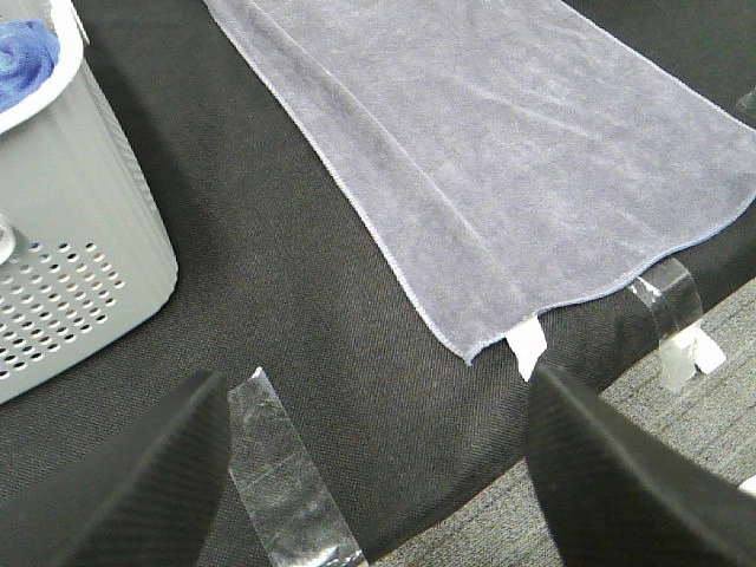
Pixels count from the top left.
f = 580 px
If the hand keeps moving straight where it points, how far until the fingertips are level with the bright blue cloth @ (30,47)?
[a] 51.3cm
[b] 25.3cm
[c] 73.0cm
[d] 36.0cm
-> d
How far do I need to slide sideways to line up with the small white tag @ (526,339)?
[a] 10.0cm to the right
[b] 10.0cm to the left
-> a
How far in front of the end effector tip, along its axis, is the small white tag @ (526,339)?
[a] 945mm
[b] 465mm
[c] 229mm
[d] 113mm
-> c
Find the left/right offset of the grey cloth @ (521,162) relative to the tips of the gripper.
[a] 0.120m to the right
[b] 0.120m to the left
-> a
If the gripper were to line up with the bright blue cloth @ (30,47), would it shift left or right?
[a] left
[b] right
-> a
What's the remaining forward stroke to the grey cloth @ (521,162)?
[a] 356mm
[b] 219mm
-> a
